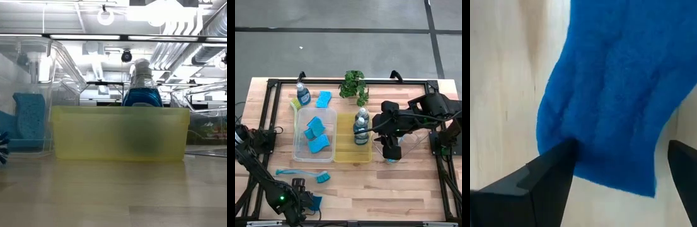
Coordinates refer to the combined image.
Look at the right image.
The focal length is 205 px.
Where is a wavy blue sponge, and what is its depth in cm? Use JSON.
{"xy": [623, 88], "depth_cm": 9.4}
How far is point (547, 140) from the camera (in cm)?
10.2
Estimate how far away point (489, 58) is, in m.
0.10
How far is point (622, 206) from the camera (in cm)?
12.2
